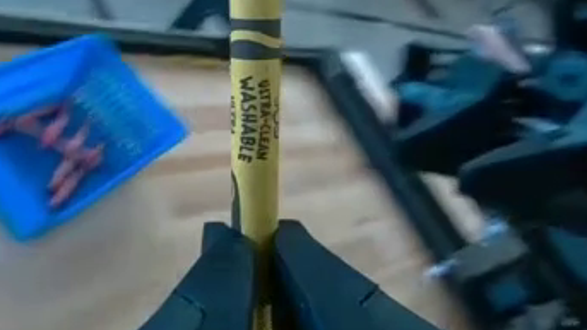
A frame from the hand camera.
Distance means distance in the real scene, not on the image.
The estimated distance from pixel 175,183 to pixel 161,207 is 3.2 centimeters.
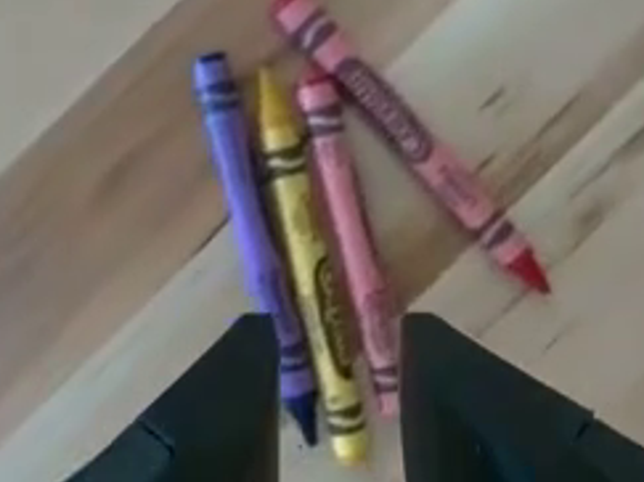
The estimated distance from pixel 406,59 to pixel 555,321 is 7.2 centimeters.
